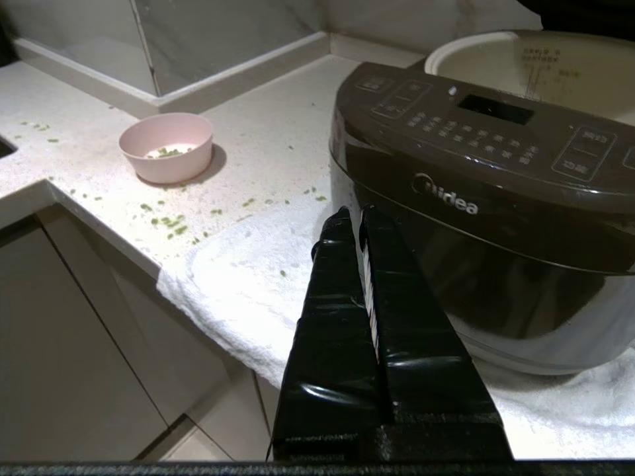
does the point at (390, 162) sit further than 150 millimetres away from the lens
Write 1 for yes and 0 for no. 1
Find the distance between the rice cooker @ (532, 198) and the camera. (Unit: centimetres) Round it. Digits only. 20
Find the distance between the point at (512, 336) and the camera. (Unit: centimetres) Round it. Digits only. 27
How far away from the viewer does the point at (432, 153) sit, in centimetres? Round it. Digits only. 23
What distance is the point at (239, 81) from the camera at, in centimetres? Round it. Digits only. 72
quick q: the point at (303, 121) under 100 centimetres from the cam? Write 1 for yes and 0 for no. 1
